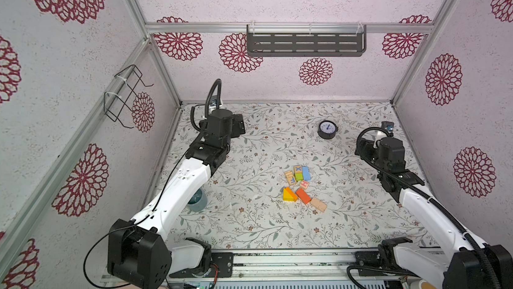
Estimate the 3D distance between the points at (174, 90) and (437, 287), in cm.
125.0
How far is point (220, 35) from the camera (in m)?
0.990
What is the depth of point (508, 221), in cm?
67.8
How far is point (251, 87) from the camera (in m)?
1.217
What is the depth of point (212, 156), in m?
0.559
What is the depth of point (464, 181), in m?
0.834
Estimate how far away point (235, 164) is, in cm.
100.4
